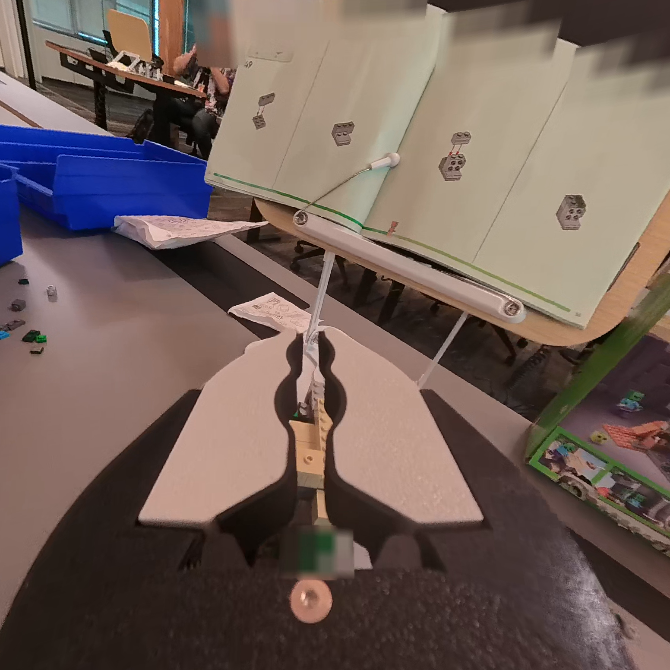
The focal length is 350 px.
Quick one: depth of point <191, 301>?
1. 464 mm 2. 655 mm
-> 1
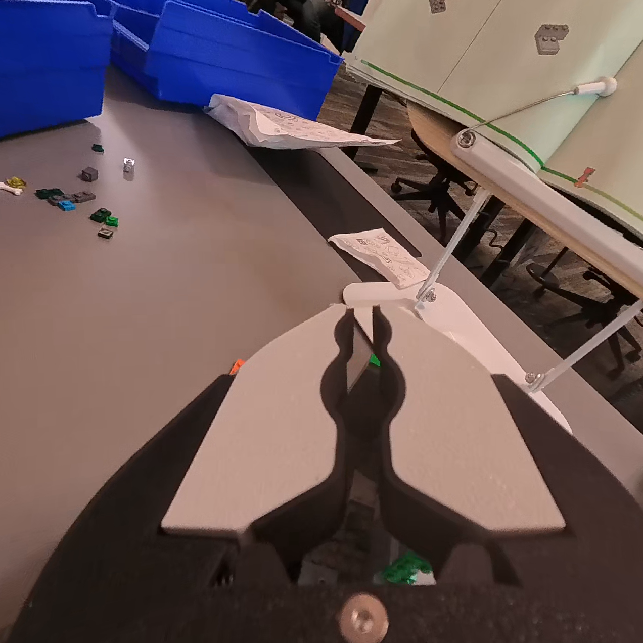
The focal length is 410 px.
Quick one: depth of point <534, 473>?
1. 134 mm 2. 34 mm 3. 265 mm 4. 68 mm
-> 4
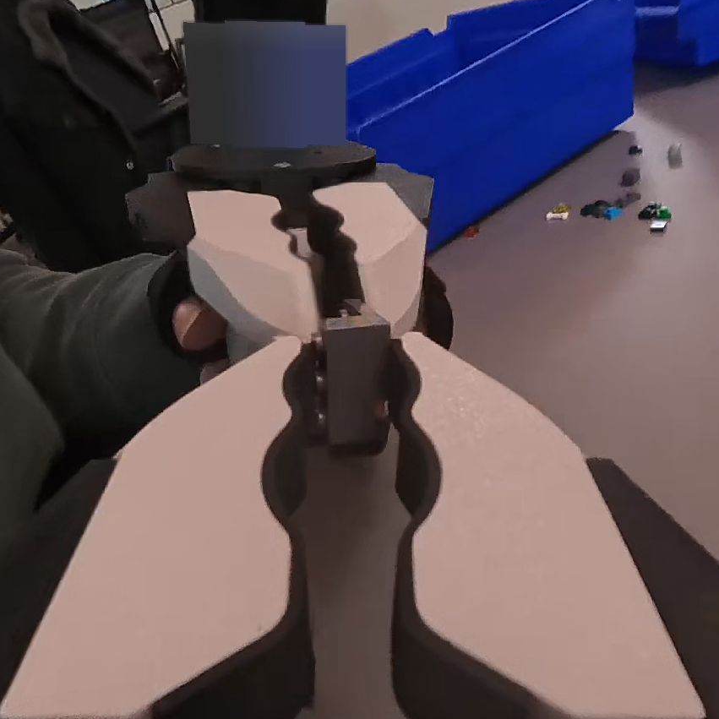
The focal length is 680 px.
Quick one: depth of point <137, 501>?
1. 146 mm 2. 87 mm 3. 51 mm 4. 30 mm
-> 2
